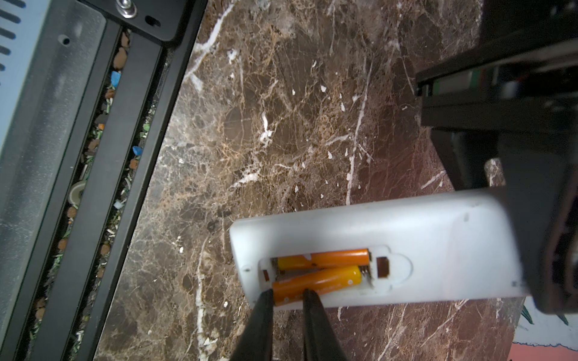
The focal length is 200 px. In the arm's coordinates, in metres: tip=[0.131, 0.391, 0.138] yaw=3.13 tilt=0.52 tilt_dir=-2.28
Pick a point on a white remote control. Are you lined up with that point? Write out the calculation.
White remote control: pixel (406, 225)
Where the gripper would land: (284, 302)
Offset right in the picture ≈ 0.048 m
Offset up in the picture ≈ 0.036 m
Picture right, in the arm's axes = (cos(yaw), sin(yaw)) = (cos(3.13), sin(3.13)) = (-1.000, 0.012)
Picture up, in the arm's axes = (-sin(yaw), cos(yaw)) = (-0.012, -1.000)
Move = offset right × picture right + offset up × picture up = 0.048 × (-1.000, 0.012) + 0.036 × (-0.012, -1.000) = (-0.048, -0.035) m
Goal = tip + move = (0.131, 0.391) + (-0.048, -0.035) = (0.083, 0.356) m
Distance to move = √((-0.048)² + (-0.035)²) = 0.059 m
Lined up (within 0.02 m)? 0.059 ≥ 0.02, so no
